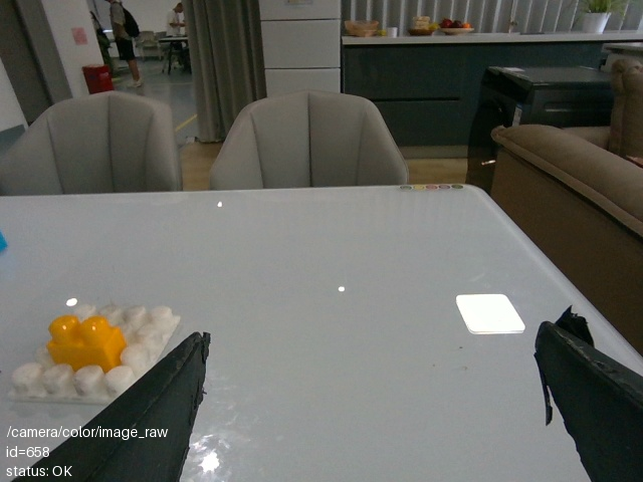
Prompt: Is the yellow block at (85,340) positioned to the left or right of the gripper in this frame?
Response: left

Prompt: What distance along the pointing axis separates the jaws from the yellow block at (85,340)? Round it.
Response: The yellow block at (85,340) is 21cm ahead.

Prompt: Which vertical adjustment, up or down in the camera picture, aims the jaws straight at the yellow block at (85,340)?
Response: Head down to aim at the yellow block at (85,340).

